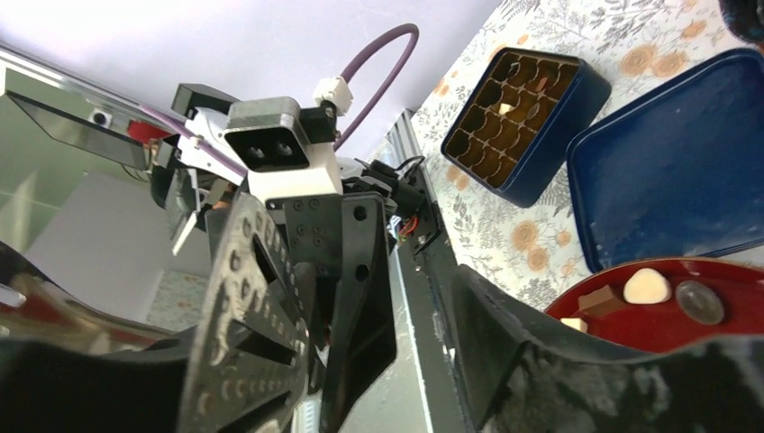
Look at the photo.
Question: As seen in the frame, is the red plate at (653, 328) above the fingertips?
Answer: no

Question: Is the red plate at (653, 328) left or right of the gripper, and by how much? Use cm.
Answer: right: 23.3 centimeters

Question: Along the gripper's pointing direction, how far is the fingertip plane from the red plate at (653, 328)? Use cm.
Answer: 6.2 centimeters

